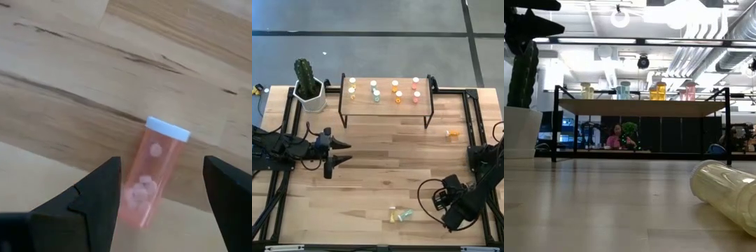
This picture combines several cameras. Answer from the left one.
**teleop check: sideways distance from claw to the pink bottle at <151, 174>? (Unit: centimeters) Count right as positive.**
-0.6

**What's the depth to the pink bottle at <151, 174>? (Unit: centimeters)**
14.9

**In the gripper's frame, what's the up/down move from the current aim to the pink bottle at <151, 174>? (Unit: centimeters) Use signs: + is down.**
2.6

